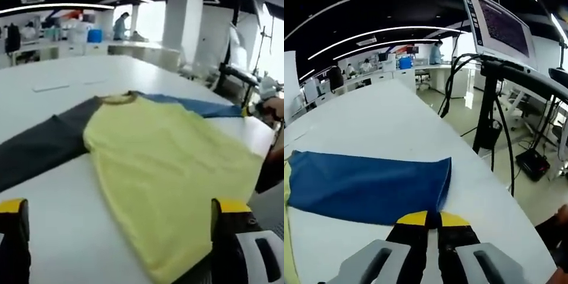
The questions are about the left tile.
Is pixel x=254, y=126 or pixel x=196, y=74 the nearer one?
Pixel x=254, y=126 is in front.

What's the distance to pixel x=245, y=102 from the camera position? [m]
About 1.624 m.

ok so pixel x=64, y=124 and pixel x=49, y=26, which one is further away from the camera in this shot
Farther: pixel x=49, y=26

